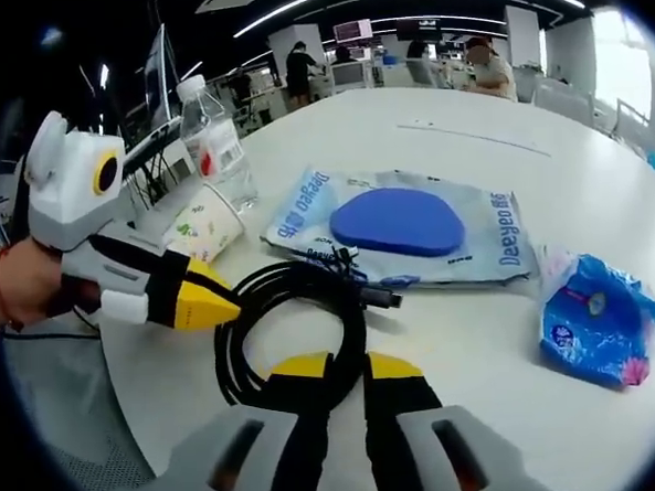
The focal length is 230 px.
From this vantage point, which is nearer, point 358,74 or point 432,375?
point 432,375

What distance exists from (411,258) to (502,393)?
111mm

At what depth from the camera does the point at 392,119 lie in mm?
419

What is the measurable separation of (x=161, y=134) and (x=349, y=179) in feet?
1.304

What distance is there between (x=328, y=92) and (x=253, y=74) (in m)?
2.806

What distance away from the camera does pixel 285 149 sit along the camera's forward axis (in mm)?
411

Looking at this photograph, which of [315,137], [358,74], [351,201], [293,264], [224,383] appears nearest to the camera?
[224,383]

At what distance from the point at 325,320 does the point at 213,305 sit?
0.239ft

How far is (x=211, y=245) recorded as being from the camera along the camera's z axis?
193 millimetres

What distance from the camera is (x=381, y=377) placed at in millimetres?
80

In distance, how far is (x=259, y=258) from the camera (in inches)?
8.07

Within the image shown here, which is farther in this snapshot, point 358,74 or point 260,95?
point 260,95

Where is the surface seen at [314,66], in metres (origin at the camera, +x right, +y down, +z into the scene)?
(-0.262, -2.711, 2.765)

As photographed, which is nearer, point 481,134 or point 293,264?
point 293,264

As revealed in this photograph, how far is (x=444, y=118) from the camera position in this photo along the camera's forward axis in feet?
1.273

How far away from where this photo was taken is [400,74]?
12.356 ft

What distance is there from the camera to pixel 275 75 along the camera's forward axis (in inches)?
164.70

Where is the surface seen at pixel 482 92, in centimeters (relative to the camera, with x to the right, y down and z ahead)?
(122.4, -128.2, 127.7)

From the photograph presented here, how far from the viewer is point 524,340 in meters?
0.095

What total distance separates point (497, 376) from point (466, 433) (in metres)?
0.077

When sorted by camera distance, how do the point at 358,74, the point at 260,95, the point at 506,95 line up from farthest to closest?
1. the point at 260,95
2. the point at 358,74
3. the point at 506,95

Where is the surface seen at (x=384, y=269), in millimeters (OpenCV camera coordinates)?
(39, 17, 155)

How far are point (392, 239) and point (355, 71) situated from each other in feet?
9.821
